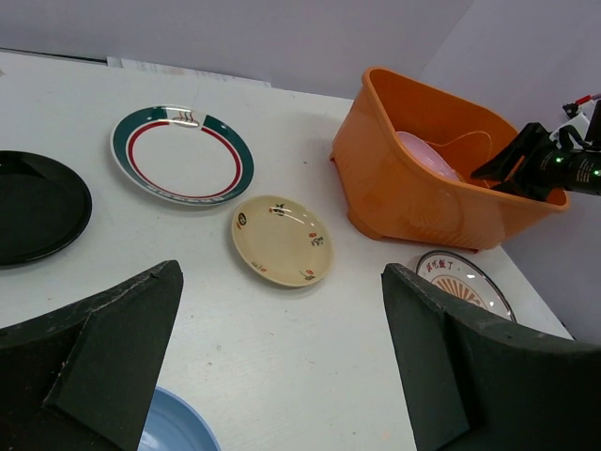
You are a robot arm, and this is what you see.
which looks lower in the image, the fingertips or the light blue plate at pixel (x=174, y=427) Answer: the light blue plate at pixel (x=174, y=427)
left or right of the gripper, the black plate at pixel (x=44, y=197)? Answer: left
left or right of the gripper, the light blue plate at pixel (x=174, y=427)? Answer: left
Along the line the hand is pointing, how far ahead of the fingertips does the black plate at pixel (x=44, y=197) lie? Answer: 202 millimeters
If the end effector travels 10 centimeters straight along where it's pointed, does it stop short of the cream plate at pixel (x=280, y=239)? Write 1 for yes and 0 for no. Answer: 1
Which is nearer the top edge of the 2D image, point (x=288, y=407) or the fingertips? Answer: the fingertips
